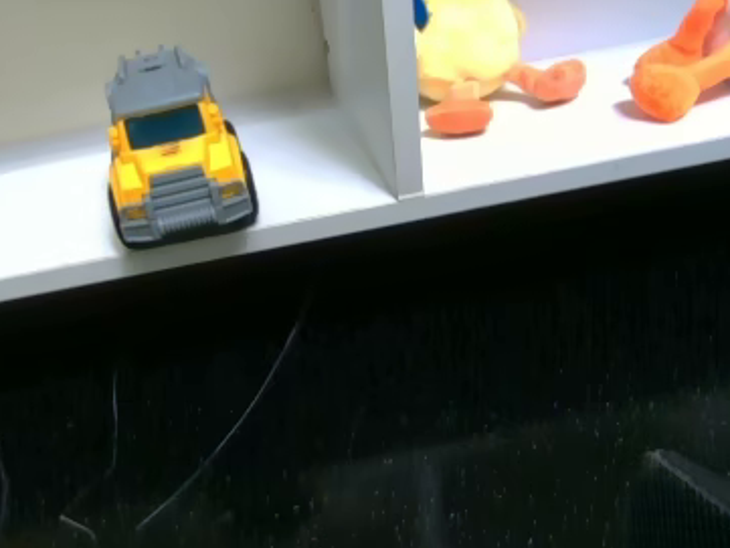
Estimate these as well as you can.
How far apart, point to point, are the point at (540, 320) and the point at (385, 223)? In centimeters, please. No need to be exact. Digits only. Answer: 12
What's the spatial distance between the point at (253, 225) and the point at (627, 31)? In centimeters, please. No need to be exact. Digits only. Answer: 29
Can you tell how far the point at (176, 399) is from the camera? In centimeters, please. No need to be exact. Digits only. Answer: 34
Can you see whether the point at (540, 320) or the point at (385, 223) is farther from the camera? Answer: point at (540, 320)
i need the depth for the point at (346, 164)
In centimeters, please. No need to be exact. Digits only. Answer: 34
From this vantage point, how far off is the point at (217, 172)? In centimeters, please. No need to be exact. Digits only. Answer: 26
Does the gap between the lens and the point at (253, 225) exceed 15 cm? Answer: yes
